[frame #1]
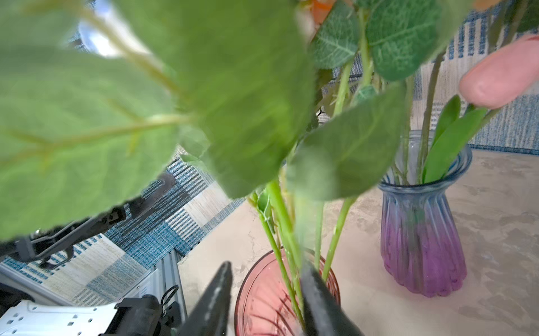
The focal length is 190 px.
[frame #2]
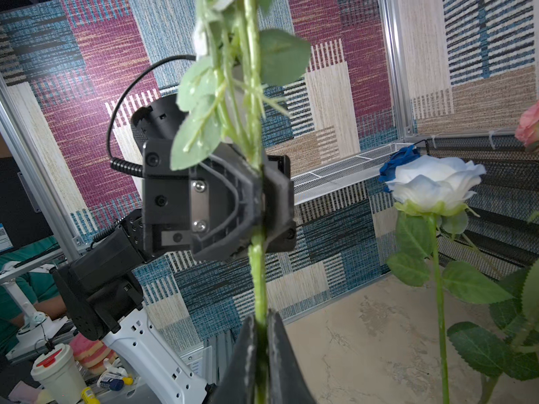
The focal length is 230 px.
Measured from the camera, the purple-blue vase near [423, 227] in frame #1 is 23 cm away.
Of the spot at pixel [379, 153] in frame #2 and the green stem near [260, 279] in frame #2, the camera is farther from the spot at pixel [379, 153] in frame #2.
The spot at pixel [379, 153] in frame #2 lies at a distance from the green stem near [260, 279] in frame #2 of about 76 cm.
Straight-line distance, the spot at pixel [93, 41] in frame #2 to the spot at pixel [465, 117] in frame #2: 93 cm.
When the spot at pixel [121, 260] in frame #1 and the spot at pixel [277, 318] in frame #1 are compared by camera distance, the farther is the spot at pixel [121, 260] in frame #1.
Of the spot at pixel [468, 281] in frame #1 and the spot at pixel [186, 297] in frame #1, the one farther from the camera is the spot at pixel [186, 297] in frame #1.
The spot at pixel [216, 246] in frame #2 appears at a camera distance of 11 cm.
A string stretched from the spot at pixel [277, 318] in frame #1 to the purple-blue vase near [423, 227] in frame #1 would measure 20 cm.
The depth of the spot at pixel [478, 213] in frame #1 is 34 cm.
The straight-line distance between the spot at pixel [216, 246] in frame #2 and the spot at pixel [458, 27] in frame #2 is 74 cm.
